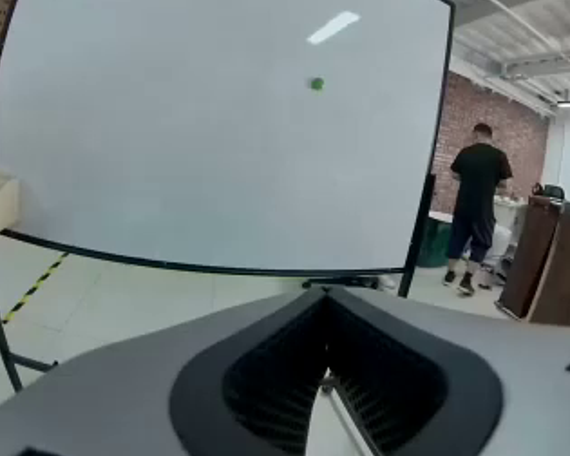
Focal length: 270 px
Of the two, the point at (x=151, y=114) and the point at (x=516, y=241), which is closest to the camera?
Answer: The point at (x=151, y=114)
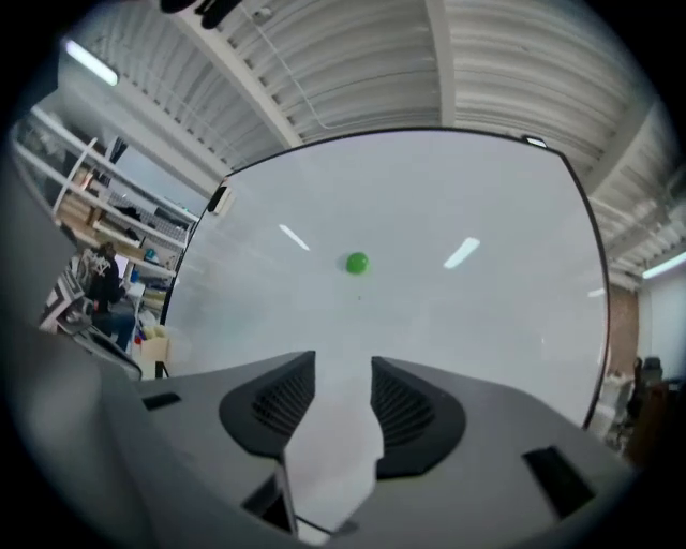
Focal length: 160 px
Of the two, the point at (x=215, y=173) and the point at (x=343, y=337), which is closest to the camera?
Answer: The point at (x=343, y=337)
